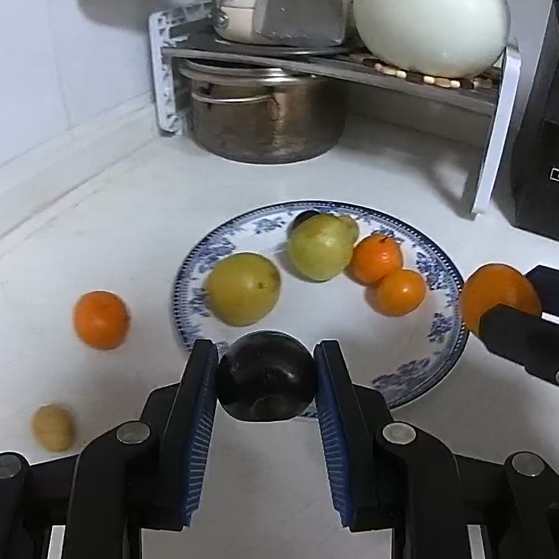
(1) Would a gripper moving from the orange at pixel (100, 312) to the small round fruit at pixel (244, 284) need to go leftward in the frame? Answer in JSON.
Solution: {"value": "no"}
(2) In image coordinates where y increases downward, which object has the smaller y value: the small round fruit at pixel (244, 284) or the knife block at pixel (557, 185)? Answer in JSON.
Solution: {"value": "the knife block"}
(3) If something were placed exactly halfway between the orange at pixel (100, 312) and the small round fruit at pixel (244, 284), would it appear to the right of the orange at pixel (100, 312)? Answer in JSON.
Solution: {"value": "yes"}
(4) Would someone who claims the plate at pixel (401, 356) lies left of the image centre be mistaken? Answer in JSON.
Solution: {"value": "yes"}
